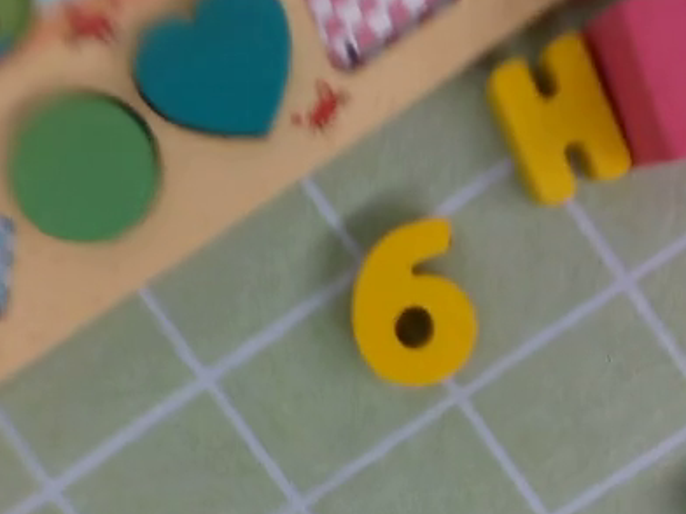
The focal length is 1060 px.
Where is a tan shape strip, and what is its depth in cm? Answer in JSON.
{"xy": [30, 298], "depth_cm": 25.2}
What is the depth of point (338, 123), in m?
0.246
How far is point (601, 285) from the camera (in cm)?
25.3
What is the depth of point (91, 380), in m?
0.257
